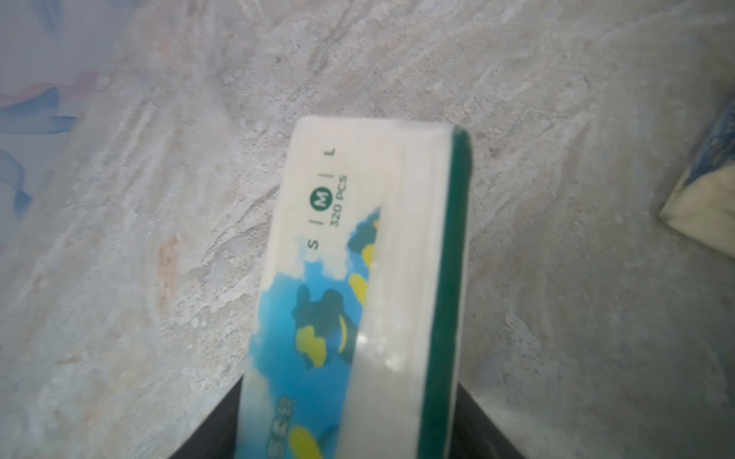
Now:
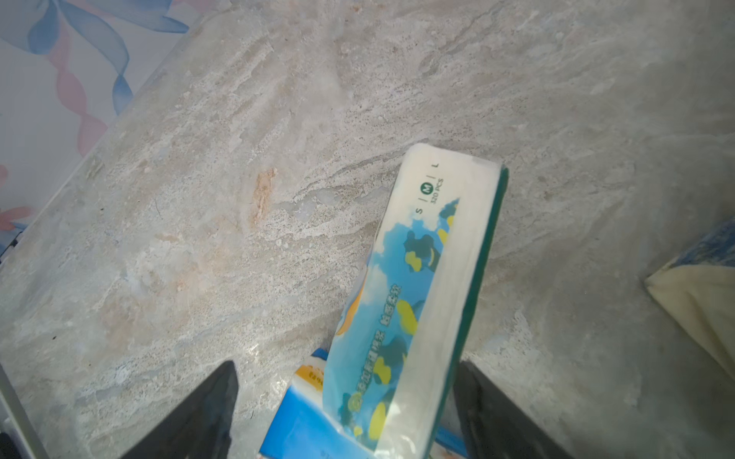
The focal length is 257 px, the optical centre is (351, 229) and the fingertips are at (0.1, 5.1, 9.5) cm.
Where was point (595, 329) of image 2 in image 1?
[622, 305]
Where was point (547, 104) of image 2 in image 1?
[458, 51]
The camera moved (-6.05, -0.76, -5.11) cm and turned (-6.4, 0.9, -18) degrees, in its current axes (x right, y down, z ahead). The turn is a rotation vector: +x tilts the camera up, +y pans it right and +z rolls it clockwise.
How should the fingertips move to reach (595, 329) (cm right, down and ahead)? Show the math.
Same point in image 1: (622, 305)
Lens distortion: small
Corrected for the turn = (622, 305) rotated by (6.4, -0.9, 18) degrees = (572, 348)
Disparity in x = 572 - 595 = -23 px
Pixels from centre = 572 - 351 = 221 px
Depth = (focal length · move right - pixels from centre · move ahead) / disparity = (257 · (-6.05) - 221 · (-5.11)) / (-23) = (-1554.85 - (-1129.31)) / (-23) = -425.54 / (-23) = 18.5 cm
Right of the camera ≈ 17.7 cm
Down from the camera ≈ 6.8 cm
Offset = (right, down, depth) - fingertips = (17.7, 6.8, 18.5) - (0.1, 5.1, 9.5) = (17.6, 1.7, 9.0) cm
Between the fingers? no
